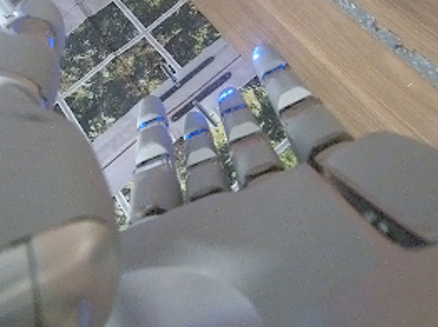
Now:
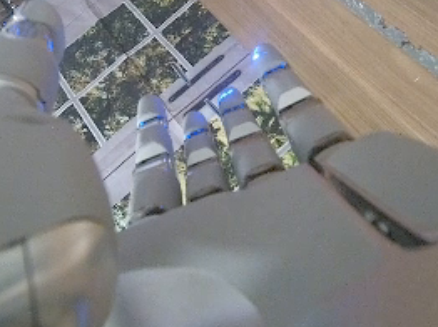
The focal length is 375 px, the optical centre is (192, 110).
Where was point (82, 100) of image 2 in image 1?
[67, 100]
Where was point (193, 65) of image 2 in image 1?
[182, 66]
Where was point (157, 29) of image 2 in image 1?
[147, 28]
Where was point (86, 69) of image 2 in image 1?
[72, 67]
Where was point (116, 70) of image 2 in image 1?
[103, 70]
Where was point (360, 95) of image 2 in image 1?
[351, 101]
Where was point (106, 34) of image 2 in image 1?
[94, 32]
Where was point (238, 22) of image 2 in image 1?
[228, 23]
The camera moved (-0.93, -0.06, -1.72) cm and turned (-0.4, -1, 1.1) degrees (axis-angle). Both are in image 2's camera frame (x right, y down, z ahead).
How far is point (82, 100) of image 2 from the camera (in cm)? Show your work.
Match in image 1: (67, 100)
Lens distortion: small
Without the rotation = (67, 100) rotated by (0.4, 1, -1.1) degrees = (74, 100)
Disparity in x = 74 - 82 = -8 px, too small to triangulate
Depth by eye ≈ 69.8 cm
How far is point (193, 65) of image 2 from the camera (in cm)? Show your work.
Match in image 1: (182, 66)
Lens distortion: small
Without the rotation = (182, 66) rotated by (0.4, 1, -1.1) degrees = (188, 63)
Disparity in x = 188 - 193 = -5 px, too small to triangulate
Depth by eye ≈ 67.7 cm
